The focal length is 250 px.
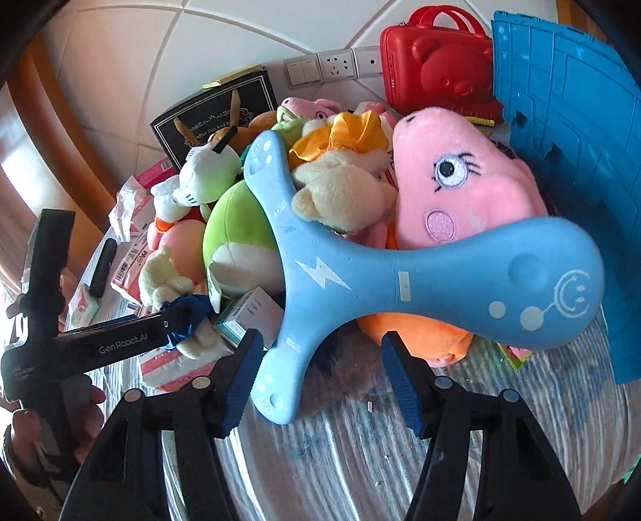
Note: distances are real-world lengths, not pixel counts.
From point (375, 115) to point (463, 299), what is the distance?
135 mm

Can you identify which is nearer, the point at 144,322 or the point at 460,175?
the point at 460,175

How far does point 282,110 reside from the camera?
0.294 m

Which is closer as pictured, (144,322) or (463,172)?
(463,172)

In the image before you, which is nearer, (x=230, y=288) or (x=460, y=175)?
(x=460, y=175)

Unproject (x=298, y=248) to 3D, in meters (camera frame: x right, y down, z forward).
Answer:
(-0.013, -0.014, 0.152)

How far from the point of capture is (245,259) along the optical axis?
0.582 ft

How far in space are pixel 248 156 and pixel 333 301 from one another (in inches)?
5.86

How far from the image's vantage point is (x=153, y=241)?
283mm

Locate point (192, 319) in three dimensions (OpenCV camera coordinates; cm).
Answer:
(-10.6, 4.0, 18.5)

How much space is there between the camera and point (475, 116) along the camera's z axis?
0.357 metres

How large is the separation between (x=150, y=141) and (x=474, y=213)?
78.9 cm

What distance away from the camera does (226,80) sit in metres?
0.339

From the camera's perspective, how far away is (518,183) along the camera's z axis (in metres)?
0.068

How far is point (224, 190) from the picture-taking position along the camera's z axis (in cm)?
23.5

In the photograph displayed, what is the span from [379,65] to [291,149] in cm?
49.9

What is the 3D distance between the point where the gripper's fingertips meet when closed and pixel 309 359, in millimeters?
46

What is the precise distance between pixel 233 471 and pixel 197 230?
261 mm

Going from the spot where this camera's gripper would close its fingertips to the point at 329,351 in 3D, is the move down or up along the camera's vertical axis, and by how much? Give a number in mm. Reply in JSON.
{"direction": "down", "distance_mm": 39}

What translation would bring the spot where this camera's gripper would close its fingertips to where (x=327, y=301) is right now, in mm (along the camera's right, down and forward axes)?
(4, -19, 17)

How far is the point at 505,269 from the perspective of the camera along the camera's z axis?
2.85 inches

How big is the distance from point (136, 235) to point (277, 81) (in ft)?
1.561

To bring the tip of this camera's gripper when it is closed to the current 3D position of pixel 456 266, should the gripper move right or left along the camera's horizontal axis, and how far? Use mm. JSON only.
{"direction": "right", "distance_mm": 55}

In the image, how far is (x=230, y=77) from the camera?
1.118ft

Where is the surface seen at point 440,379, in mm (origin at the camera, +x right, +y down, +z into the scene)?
(42, 37, 72)

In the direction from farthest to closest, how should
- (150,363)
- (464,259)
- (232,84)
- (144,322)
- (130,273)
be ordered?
(232,84) → (130,273) → (150,363) → (144,322) → (464,259)

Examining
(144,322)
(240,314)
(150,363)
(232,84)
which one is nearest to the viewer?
(144,322)
